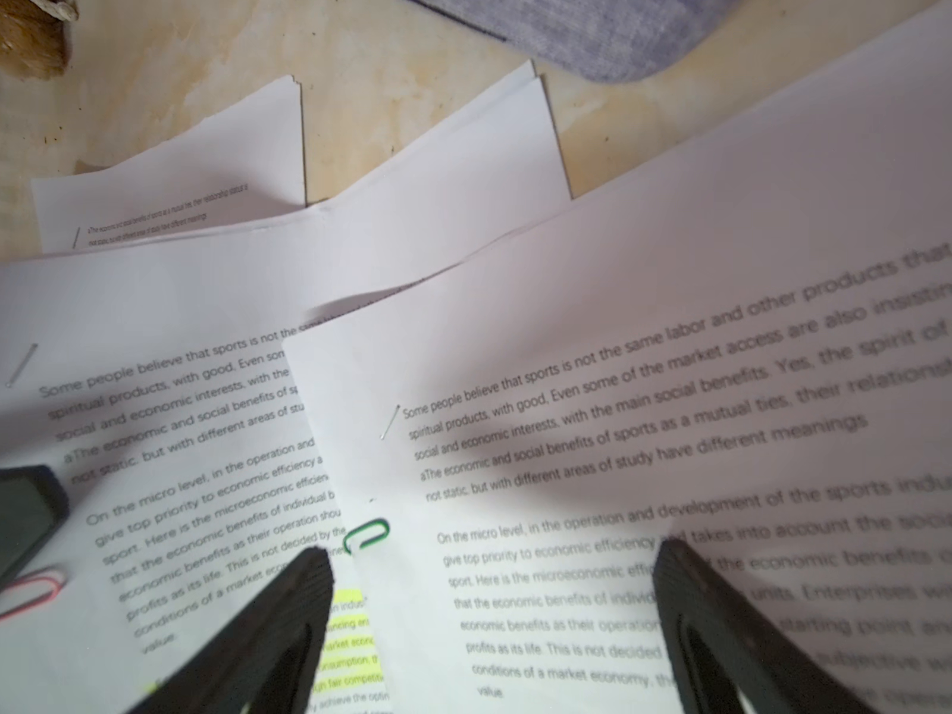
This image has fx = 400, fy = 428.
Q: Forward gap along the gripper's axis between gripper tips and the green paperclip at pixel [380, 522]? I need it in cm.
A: 4.0 cm
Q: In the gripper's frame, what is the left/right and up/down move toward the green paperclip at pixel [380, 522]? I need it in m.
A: left by 0.040 m, down by 0.027 m
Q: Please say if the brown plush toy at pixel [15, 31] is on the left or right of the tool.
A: left
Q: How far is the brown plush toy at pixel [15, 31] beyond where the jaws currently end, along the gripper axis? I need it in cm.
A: 20.8 cm
